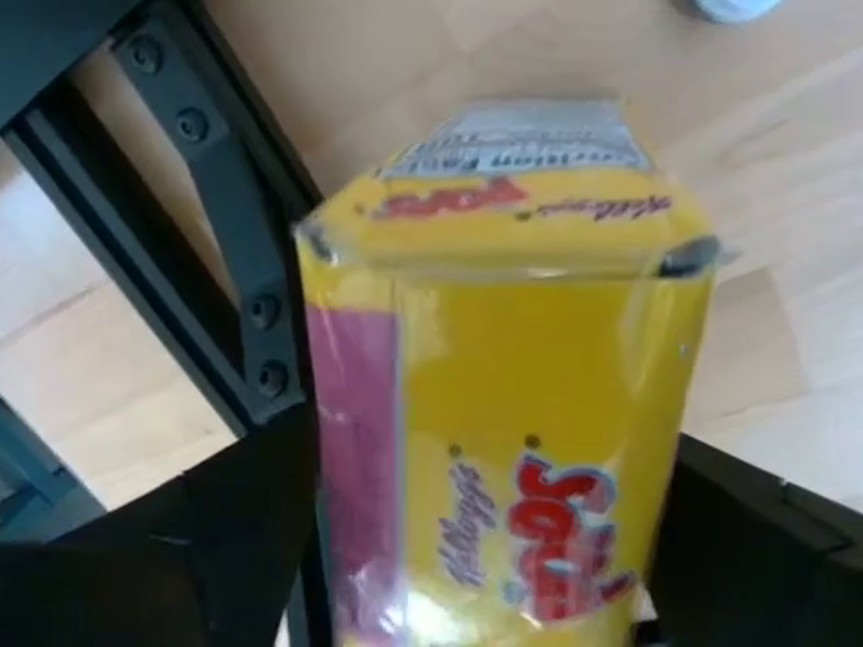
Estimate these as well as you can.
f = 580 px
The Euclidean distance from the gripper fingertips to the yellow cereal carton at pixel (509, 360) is 0.05 meters.
